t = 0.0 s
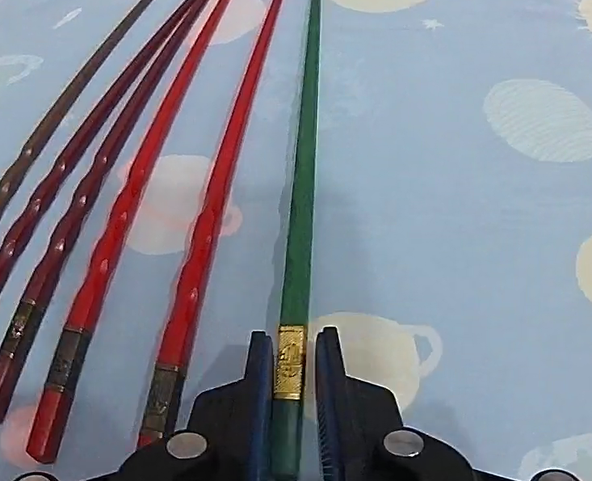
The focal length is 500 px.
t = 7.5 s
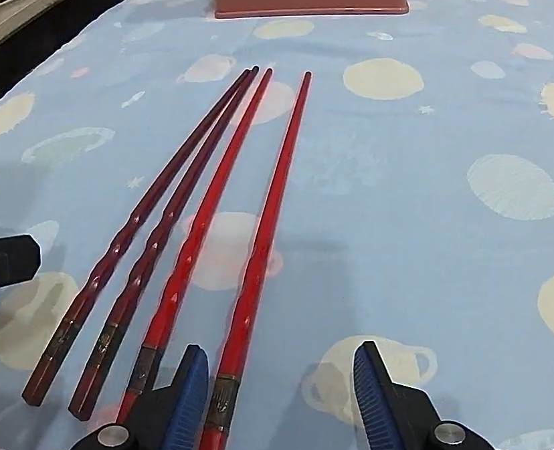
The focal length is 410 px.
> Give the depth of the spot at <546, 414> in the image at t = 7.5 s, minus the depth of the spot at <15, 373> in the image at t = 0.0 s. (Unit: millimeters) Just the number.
-21
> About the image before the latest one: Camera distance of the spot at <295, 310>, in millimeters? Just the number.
133
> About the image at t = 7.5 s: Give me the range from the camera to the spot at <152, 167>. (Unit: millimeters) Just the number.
220
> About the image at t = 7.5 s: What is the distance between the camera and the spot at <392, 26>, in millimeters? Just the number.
309
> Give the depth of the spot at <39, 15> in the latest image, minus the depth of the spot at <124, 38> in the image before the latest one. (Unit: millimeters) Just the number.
189
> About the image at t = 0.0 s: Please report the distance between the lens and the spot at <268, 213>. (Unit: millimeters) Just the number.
156
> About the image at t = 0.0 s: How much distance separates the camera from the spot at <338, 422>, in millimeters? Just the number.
83
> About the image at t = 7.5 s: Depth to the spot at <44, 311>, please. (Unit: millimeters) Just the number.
165
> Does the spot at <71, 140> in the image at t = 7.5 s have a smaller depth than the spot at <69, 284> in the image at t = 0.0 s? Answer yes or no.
no
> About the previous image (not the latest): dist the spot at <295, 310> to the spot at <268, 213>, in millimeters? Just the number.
36
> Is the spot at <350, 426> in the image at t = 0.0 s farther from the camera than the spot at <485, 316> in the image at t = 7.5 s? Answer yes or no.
no
